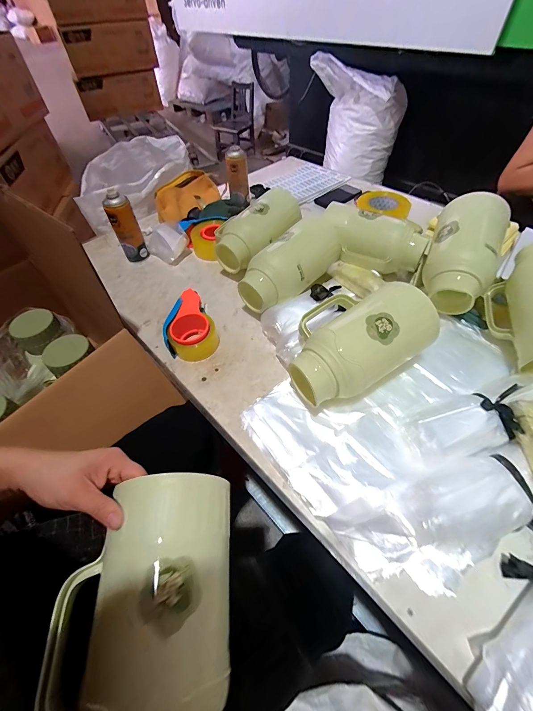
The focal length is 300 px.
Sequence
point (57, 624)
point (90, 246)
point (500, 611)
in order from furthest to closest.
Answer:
point (90, 246) → point (500, 611) → point (57, 624)

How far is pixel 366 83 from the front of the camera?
169.6 cm

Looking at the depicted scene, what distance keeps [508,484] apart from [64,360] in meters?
0.85

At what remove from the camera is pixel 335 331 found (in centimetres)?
49.1

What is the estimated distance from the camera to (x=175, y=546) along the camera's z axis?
28.4cm

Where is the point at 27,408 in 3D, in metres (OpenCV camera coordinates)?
(-0.439, 0.097, 0.546)

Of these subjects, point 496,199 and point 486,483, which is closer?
point 486,483

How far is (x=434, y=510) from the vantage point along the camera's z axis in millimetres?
381

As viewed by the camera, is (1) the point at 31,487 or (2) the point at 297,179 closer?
(1) the point at 31,487

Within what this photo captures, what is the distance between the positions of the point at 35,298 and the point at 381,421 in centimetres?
101.5

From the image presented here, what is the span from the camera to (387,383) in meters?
0.54

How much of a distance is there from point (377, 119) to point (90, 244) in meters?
1.81

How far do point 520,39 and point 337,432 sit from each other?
72.94 inches

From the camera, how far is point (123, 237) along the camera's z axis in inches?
32.45

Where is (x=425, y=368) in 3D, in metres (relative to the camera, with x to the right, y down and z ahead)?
(0.302, 0.025, 0.563)

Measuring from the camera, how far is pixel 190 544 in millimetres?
291

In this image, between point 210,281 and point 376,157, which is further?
point 376,157

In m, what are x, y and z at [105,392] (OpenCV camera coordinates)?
(-0.329, 0.075, 0.608)

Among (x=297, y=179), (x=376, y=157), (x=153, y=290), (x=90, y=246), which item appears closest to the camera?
(x=153, y=290)

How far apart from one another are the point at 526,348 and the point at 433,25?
5.934 ft

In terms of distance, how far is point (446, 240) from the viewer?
0.61 metres

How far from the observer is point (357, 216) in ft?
2.30

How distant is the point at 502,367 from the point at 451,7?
5.914 feet
